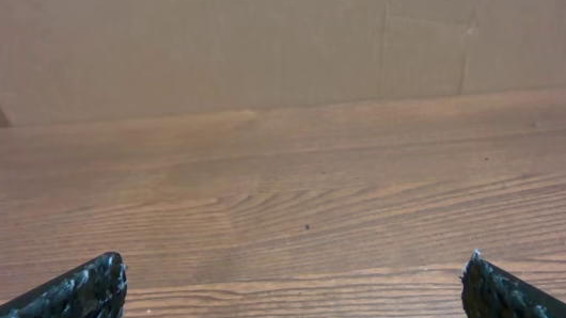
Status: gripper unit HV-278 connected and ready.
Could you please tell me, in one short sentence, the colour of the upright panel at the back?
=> The panel is tan.
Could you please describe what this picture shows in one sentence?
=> A bare surface with a wood-grain pattern runs up to a plain upright panel at the back, with two dark gripper tips showing at the bottom corners.
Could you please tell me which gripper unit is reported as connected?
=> Unit HV-278
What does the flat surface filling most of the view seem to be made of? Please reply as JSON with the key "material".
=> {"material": "wood or wood-effect laminate"}
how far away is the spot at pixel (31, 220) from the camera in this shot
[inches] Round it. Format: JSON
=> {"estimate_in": 16}
